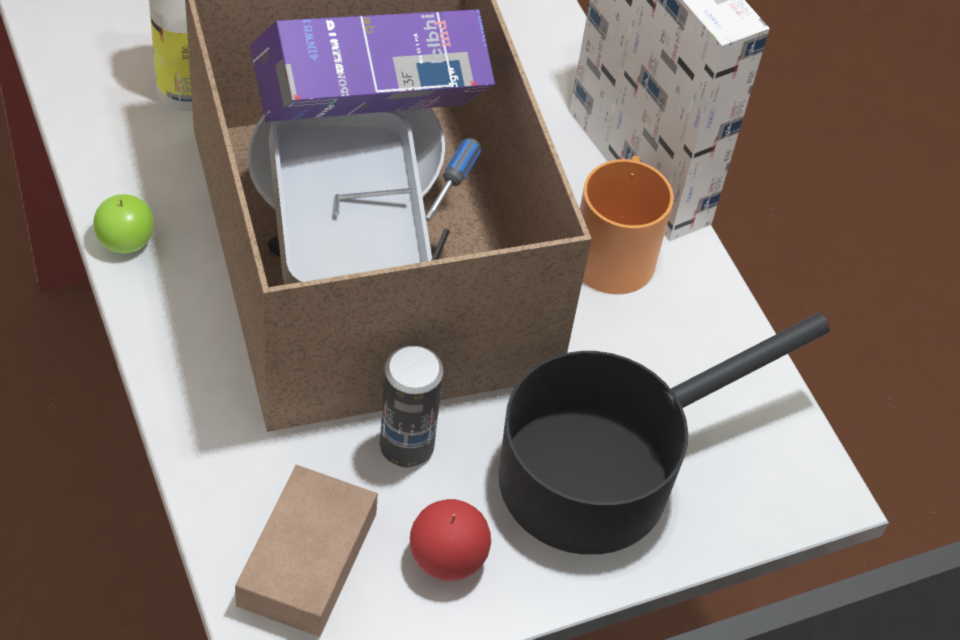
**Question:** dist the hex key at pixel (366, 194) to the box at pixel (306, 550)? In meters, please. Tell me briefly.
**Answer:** Straight line: 0.35 m.

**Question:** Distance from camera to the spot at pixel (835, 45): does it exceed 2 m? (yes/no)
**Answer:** yes

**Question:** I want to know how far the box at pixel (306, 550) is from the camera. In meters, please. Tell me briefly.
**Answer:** Maybe 1.57 m.

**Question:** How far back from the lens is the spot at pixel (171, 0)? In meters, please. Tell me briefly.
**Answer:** 1.81 m or so.

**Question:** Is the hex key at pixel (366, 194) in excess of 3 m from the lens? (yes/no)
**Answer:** no

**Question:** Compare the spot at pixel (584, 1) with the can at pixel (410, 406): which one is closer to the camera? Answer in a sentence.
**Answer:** The can at pixel (410, 406) is nearer the lens.

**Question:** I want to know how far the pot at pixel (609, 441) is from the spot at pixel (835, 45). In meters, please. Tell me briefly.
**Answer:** Straight line: 1.49 m.

